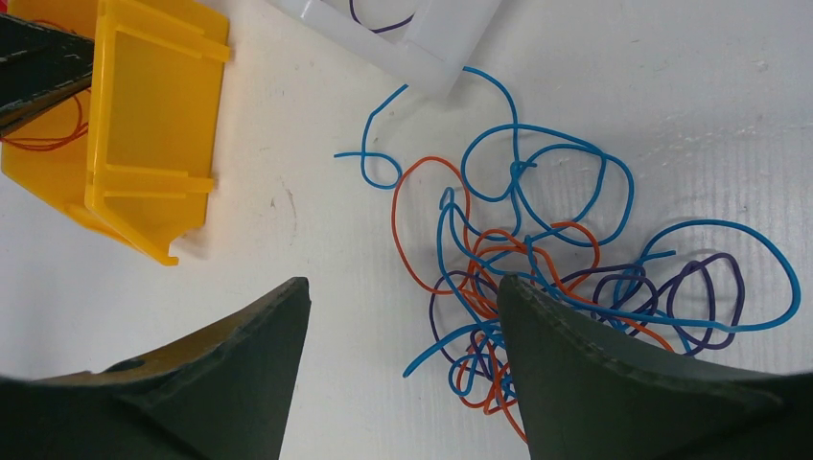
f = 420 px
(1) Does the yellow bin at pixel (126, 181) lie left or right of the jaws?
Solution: Left
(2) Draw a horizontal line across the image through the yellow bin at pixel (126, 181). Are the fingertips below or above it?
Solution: Below
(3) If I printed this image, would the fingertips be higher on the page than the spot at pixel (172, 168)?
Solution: No
